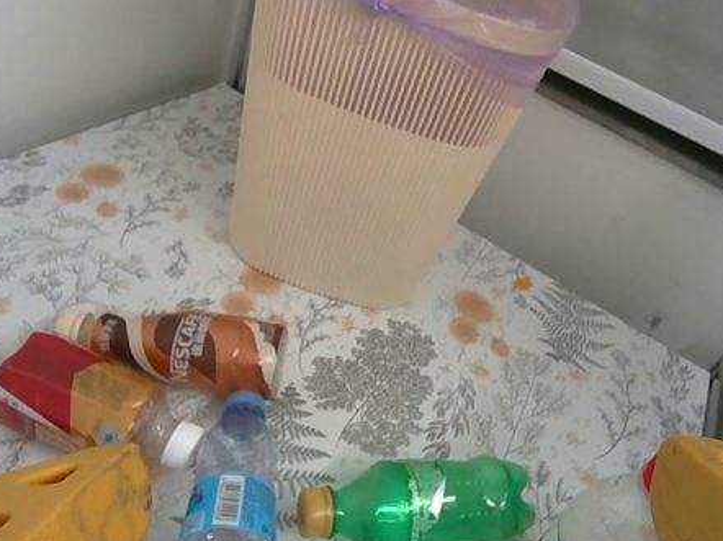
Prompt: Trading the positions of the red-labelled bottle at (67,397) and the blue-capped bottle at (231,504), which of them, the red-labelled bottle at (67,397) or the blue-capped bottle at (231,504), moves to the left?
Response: the blue-capped bottle

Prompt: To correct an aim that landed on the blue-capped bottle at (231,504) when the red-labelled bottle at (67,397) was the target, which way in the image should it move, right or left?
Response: left

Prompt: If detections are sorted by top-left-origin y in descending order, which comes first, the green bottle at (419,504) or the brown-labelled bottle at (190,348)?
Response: the green bottle

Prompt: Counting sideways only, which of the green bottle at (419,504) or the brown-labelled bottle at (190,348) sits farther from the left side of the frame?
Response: the green bottle

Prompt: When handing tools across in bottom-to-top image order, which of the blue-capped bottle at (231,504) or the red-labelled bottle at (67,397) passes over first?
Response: the blue-capped bottle

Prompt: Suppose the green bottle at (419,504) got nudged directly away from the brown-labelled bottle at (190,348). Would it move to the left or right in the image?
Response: right

